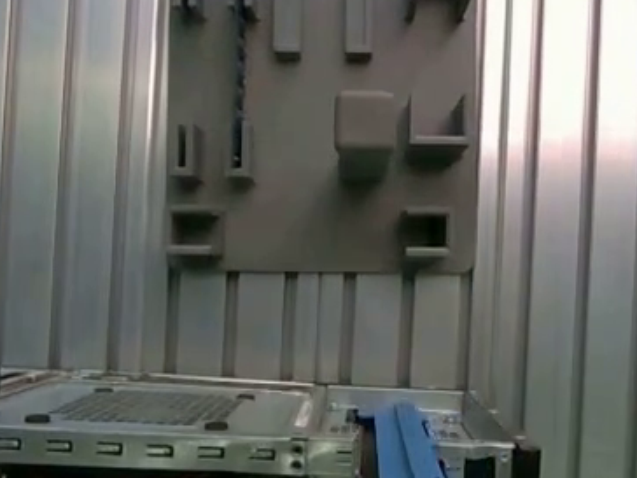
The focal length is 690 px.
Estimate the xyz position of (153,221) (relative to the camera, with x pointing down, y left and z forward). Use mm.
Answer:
(-11, 112, 481)

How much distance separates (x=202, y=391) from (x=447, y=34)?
0.281 meters

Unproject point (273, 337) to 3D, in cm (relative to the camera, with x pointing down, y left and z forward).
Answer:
(6.7, 3.0, 46.8)

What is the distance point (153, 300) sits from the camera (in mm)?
477

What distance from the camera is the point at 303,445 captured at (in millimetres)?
297

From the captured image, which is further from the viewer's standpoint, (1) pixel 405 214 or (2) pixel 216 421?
(1) pixel 405 214

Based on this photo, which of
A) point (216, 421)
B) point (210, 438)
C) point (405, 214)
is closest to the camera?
point (210, 438)

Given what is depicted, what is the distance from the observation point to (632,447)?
450mm

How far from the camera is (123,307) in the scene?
47.8 centimetres

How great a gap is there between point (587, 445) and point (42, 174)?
1.362 feet

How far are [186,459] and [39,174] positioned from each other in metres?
0.270

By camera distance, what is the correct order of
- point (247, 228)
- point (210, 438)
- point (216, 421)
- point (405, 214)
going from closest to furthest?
point (210, 438), point (216, 421), point (405, 214), point (247, 228)

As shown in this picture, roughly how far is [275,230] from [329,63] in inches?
4.60

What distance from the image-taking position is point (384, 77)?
1.536ft

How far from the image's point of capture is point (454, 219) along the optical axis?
1.519 ft

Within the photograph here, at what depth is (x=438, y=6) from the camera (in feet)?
1.540

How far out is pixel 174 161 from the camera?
0.453m

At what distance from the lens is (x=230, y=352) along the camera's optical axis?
47.3 centimetres

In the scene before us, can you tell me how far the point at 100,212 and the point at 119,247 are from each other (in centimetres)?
2.7

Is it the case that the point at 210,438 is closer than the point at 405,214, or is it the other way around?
the point at 210,438

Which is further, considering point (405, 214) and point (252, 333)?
point (252, 333)

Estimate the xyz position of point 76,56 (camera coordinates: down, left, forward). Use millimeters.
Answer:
(-124, 165, 491)

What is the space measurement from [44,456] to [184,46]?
286 mm
